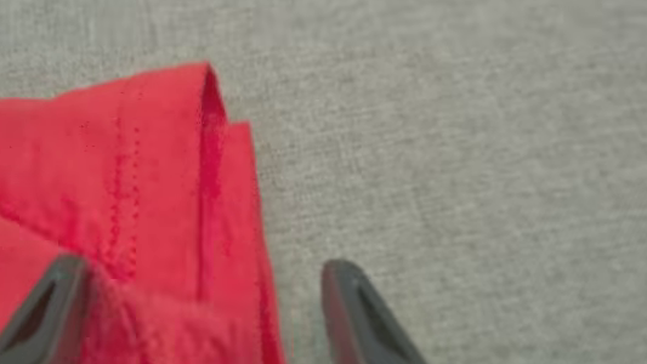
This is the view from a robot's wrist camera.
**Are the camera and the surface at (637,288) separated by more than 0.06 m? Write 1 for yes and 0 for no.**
1

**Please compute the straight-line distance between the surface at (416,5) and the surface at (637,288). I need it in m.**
0.081 m

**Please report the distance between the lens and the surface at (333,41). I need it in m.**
0.149 m

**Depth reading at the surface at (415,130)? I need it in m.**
0.137 m

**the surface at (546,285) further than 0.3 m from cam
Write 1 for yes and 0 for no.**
0

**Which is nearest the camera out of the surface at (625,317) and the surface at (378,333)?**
the surface at (378,333)

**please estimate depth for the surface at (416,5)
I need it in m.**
0.157 m

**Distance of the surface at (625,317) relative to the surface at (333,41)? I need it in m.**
0.085 m

